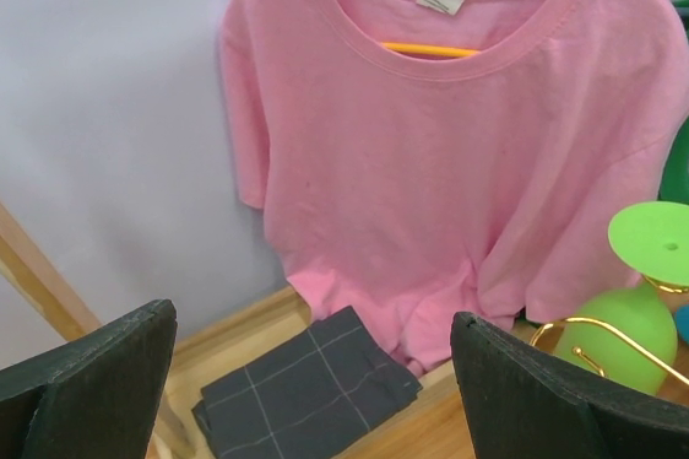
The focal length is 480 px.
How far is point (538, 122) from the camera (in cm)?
38.3
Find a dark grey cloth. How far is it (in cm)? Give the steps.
Position in the image: (288, 411)
Edge pixels: (214, 454), (386, 353)
Size in the image = sqrt((386 - 214)^2 + (454 - 353)^2) = 199 px
Physical size: about 23.3 cm
Distance from the camera = focal length * physical size / size in the image = 480 * 23.3 / 199 = 56.2 cm
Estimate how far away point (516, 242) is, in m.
0.48
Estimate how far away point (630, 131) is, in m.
0.35
